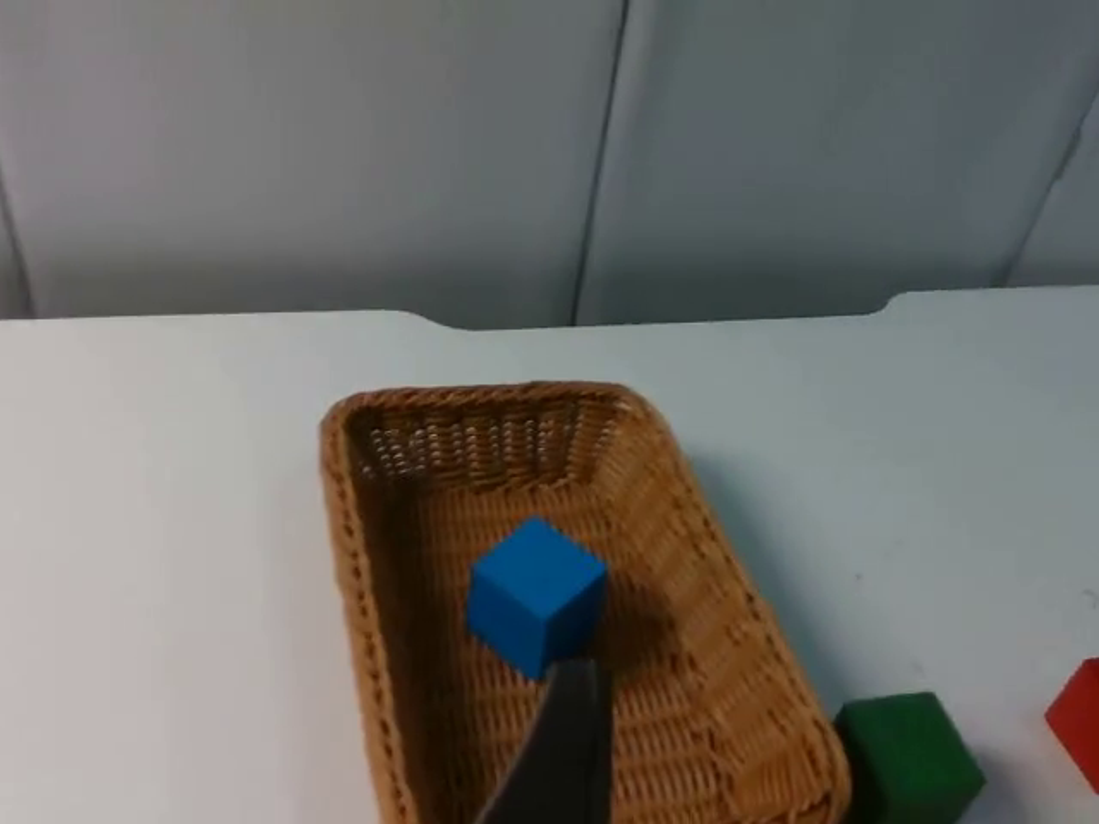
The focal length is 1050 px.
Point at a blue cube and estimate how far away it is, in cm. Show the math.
Location: (536, 591)
Edge pixels: (497, 651), (574, 543)
Span in pixels = sqrt((574 - 497)^2 + (651 - 543)^2) = 133 px
Actual span ≈ 6.7 cm
Depth = focal length * actual span / span in pixels = 1050 * 6.7 / 133 = 52.9 cm
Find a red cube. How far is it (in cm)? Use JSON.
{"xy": [1074, 713], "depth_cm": 55.3}
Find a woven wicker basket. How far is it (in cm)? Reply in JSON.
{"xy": [433, 471], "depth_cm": 63.0}
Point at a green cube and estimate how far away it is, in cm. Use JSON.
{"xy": [914, 768], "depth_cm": 47.9}
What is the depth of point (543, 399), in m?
0.626
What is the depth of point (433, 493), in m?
0.630
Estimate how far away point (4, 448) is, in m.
0.626
